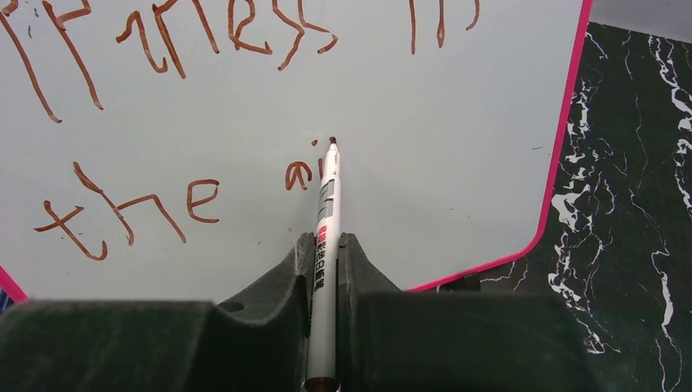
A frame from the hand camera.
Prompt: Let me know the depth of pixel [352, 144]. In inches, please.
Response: 7.9 in

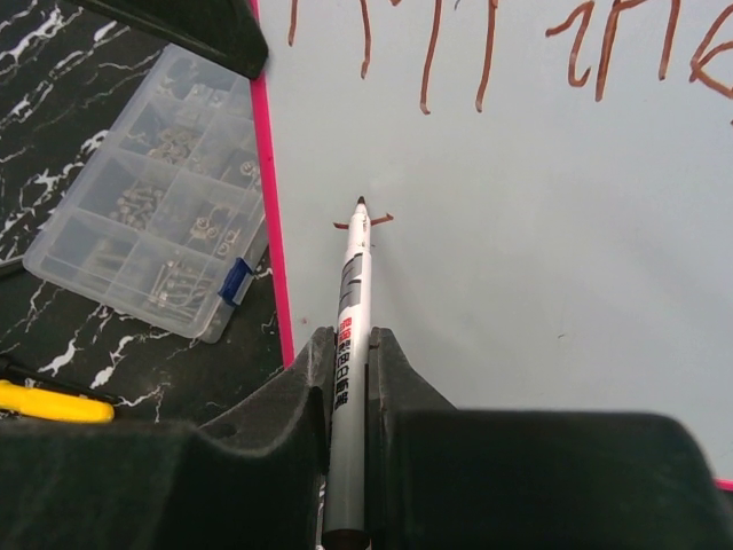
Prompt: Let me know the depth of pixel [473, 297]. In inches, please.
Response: 8.5 in

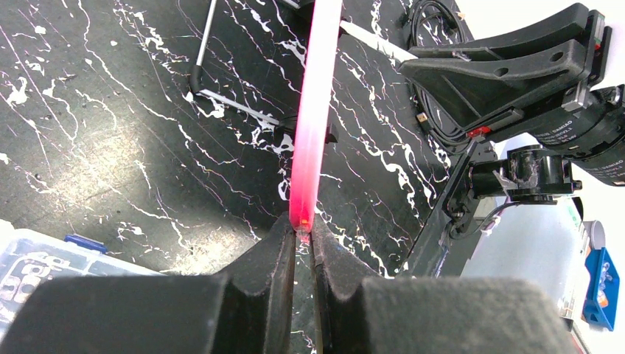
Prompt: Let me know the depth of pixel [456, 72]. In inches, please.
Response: 9.8 in

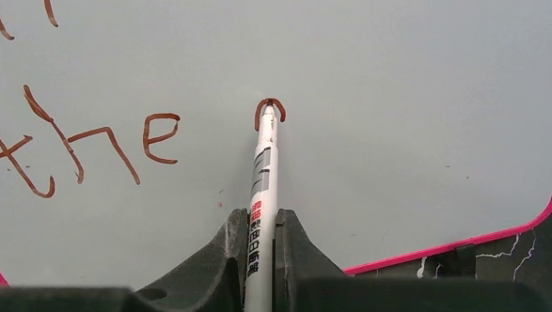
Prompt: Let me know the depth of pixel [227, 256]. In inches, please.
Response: 3.8 in

